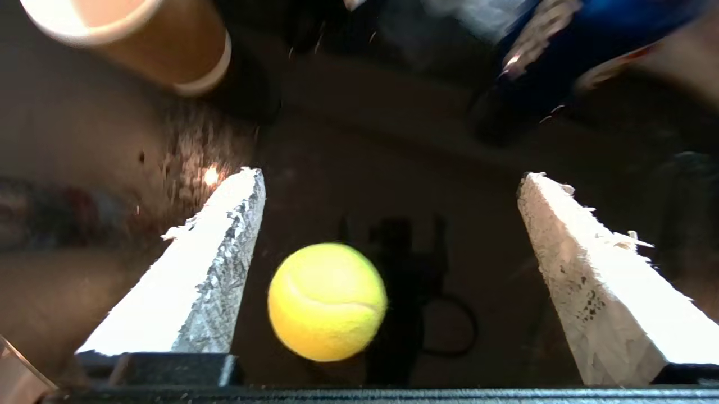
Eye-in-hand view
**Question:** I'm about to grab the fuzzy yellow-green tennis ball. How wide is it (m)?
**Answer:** 0.066

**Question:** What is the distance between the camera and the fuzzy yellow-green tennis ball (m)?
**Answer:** 0.194

